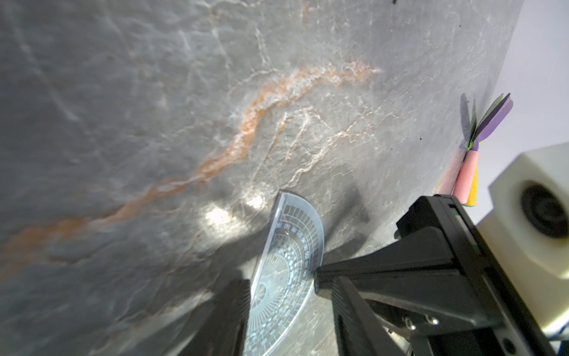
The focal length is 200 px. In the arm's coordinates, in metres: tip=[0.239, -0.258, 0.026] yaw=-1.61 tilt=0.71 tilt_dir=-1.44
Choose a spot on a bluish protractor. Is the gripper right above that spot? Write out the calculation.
Bluish protractor: at (286, 271)
Where the gripper would land: (268, 269)
Offset right in the picture ≈ 0.012 m
Offset up in the picture ≈ -0.010 m
Picture right, in the arm's axes = (cos(yaw), sin(yaw)) = (cos(-1.61), sin(-1.61)) = (-0.039, -0.999)
Picture up, in the arm's axes = (-sin(yaw), cos(yaw)) = (0.999, -0.039)
Move = offset right · picture right + offset up · picture up = 0.012 · (-0.039, -0.999) + (-0.010) · (0.999, -0.039) = (-0.010, -0.012) m
Goal = tip + move = (0.239, -0.258) + (-0.010, -0.012) = (0.229, -0.270) m
Distance to move = √((-0.010)² + (-0.012)²) = 0.016 m
Lined up (within 0.02 m)? 0.016 < 0.02, so yes
